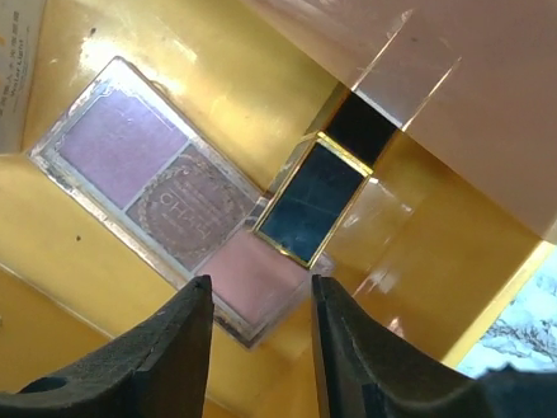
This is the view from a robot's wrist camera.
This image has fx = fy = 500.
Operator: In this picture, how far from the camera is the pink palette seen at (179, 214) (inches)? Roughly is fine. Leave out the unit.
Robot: 7
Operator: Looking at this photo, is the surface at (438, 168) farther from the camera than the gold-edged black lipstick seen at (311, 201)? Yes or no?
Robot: yes
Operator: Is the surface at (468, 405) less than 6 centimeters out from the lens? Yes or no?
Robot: yes
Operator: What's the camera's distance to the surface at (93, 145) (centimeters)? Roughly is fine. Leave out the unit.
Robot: 17
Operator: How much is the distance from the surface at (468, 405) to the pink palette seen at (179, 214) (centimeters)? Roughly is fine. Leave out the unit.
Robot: 15
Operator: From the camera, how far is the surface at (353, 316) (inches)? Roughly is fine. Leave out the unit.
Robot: 4
